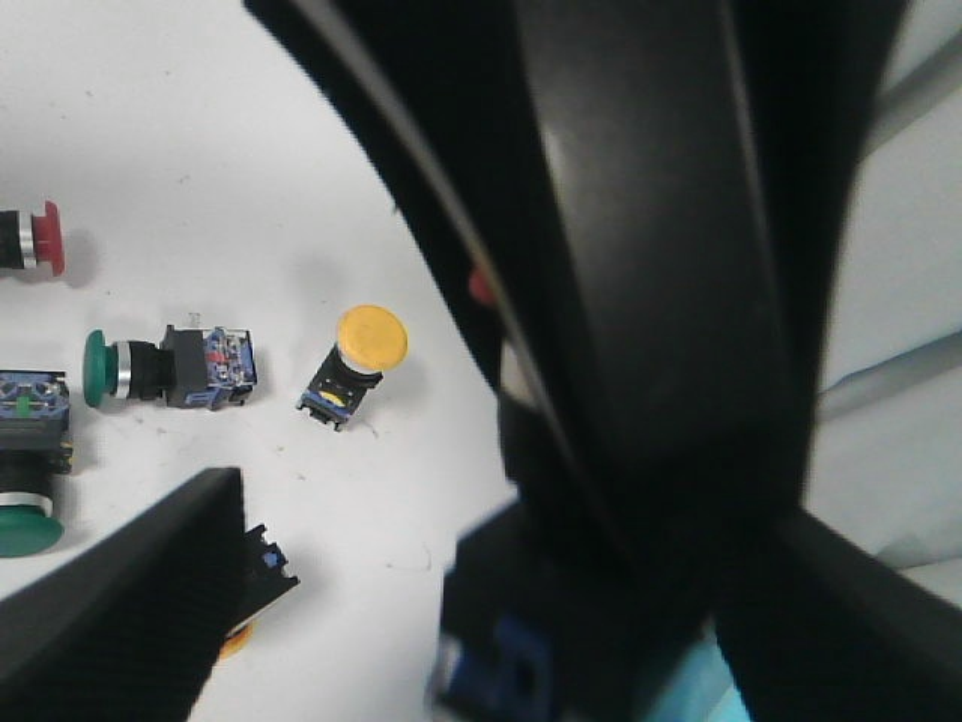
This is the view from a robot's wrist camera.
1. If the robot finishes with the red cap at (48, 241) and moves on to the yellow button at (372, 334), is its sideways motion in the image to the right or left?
right
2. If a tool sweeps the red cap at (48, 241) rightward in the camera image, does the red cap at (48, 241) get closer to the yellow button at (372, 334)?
yes
